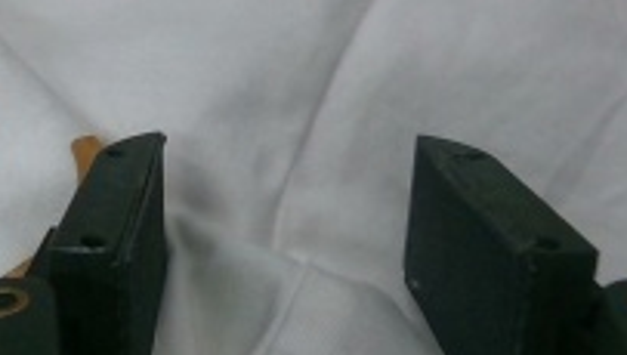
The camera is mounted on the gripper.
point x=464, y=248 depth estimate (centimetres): 8.2
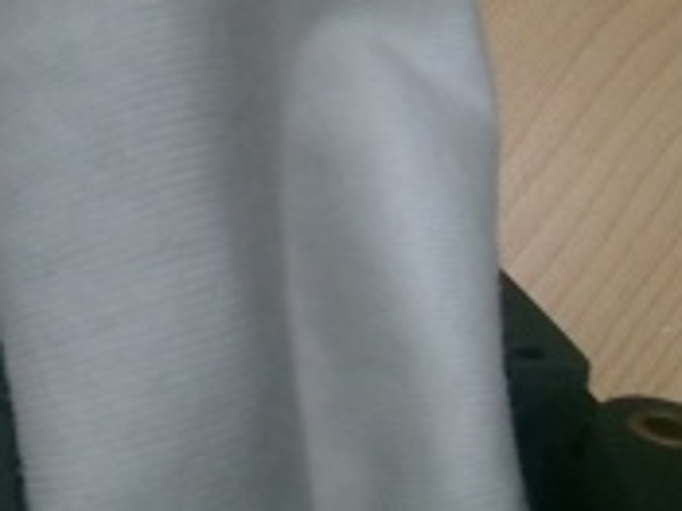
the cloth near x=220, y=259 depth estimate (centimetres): 6.6
